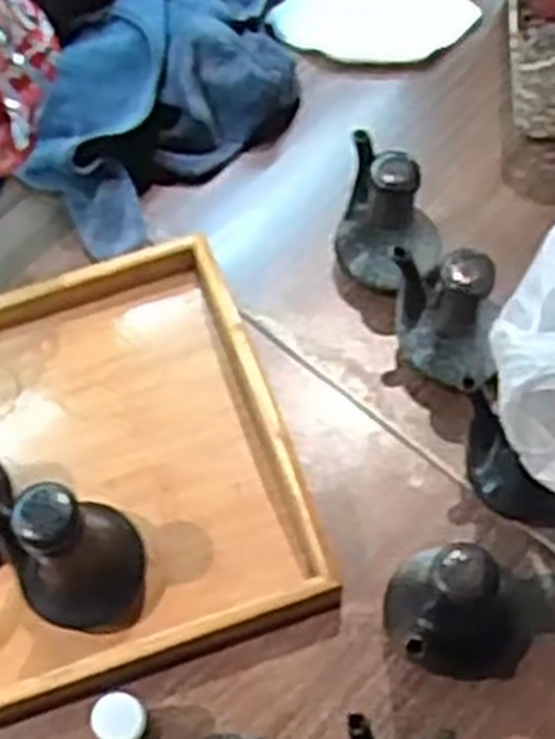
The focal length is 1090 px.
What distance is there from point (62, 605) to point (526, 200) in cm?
40.6

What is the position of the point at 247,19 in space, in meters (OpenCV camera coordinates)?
(-0.020, -0.230, 0.725)

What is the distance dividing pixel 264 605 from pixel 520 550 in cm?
15.3

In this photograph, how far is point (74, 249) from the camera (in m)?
0.71

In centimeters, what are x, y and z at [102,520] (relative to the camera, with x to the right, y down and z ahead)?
(-9.6, 8.3, 59.2)

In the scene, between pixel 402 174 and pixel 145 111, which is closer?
pixel 402 174

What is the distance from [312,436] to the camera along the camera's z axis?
0.66 metres

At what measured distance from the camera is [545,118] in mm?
729

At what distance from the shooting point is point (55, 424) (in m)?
0.65

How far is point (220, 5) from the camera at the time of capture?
2.358ft

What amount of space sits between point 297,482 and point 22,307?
0.21m

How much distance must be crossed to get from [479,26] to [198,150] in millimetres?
241

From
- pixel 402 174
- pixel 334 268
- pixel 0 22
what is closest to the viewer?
pixel 0 22

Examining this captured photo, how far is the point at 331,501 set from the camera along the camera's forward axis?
63.9 cm

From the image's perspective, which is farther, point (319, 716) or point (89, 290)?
point (89, 290)

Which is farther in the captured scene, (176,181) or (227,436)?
(176,181)

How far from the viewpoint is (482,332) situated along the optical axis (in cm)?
63.7

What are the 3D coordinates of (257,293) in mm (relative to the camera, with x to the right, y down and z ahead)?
(-13, -49, 710)

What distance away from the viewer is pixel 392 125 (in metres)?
0.76

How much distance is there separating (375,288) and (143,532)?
0.692 ft

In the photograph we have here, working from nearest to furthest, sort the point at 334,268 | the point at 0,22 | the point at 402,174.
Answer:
the point at 0,22 < the point at 402,174 < the point at 334,268

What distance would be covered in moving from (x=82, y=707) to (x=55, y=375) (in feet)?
0.67

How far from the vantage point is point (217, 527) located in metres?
0.63
